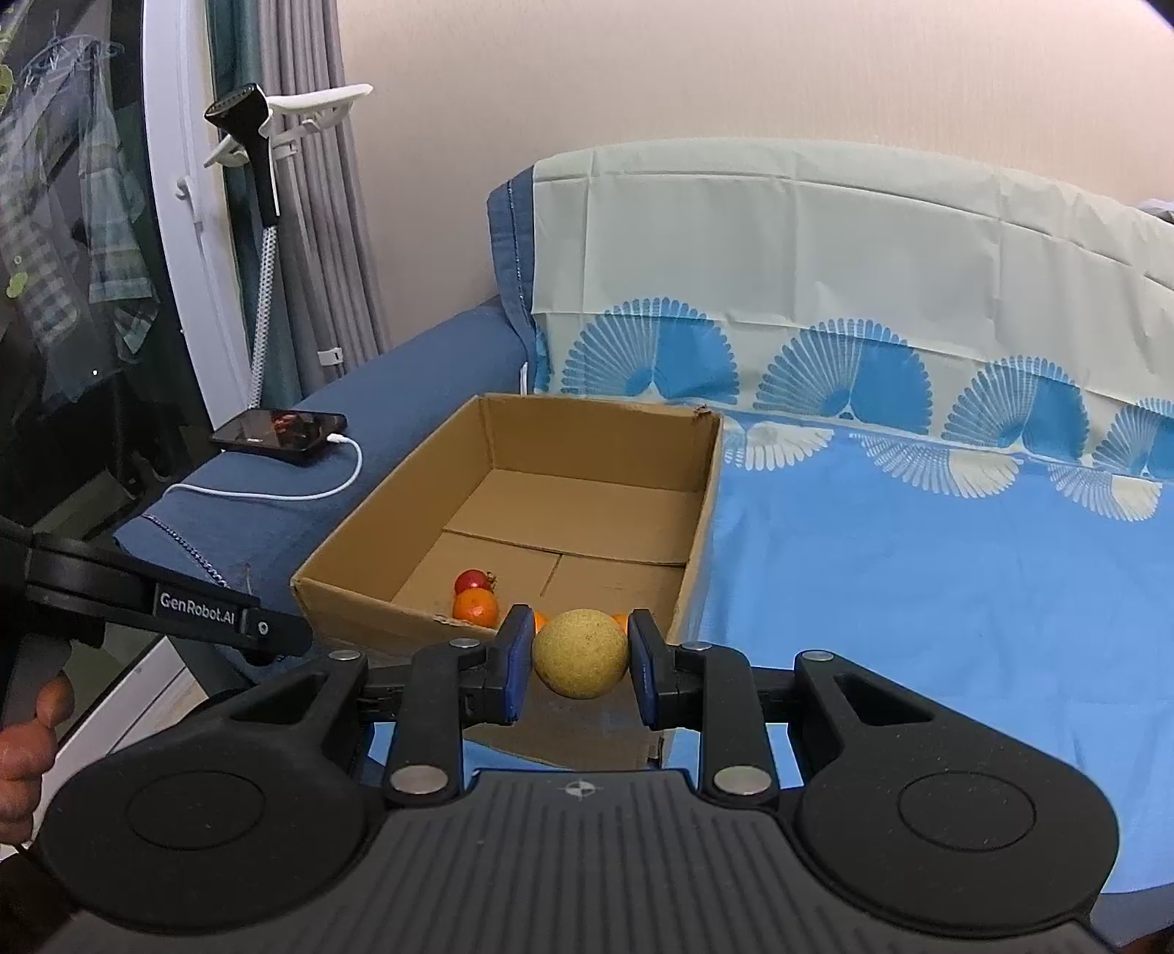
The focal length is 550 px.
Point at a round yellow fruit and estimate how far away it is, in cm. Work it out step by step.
Location: (581, 652)
Endpoints: (580, 608), (580, 700)
Apparent size = 700 - 608 = 92 px
True size ≈ 2.3 cm
Distance from the camera = focal length * true size / apparent size = 550 * 2.3 / 92 = 13.8 cm
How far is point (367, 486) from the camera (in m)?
0.49
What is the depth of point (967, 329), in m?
0.62
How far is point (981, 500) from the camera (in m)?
0.57
